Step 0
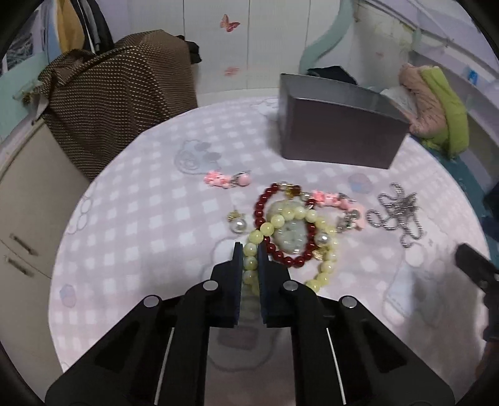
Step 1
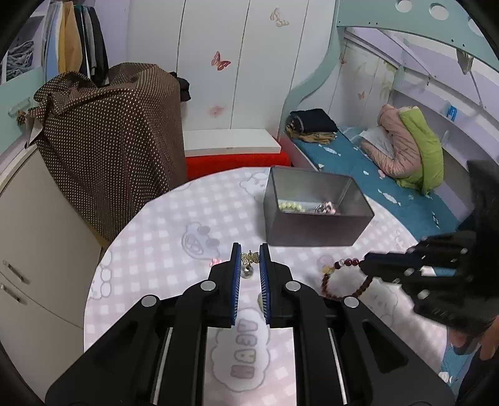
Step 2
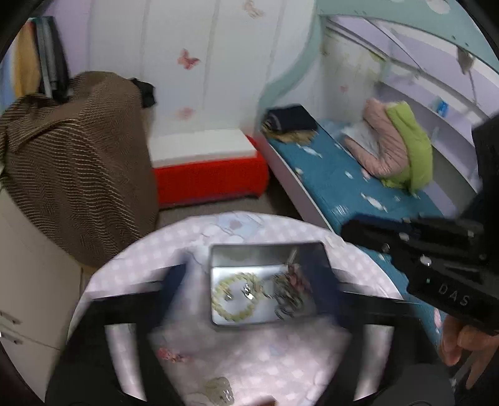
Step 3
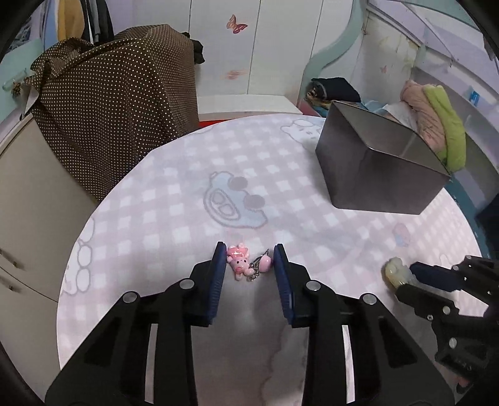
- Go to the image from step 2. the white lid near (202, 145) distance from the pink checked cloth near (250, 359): 107.2 cm
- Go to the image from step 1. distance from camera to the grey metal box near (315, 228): 23.1 cm
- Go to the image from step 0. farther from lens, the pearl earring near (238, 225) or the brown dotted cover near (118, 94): the brown dotted cover
